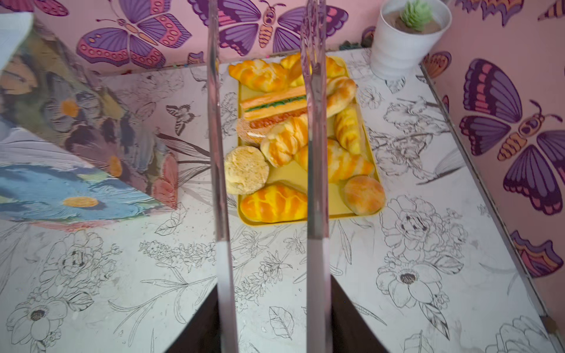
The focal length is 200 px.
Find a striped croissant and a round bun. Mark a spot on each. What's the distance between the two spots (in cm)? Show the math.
Striped croissant: at (346, 164), depth: about 35.1 cm
Round bun: at (246, 167), depth: about 34.5 cm
Offset in the image plane: about 17.6 cm
Depth offset = 35.1 - 34.5 = 0.6 cm
Straight-line distance = sqrt(offset in the image plane^2 + depth offset^2) = sqrt(17.6^2 + 0.6^2) = 17.6 cm
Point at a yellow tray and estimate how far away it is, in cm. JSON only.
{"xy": [289, 174], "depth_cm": 39.3}
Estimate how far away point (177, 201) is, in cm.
39.2
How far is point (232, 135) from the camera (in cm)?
44.2
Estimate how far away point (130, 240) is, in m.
0.368
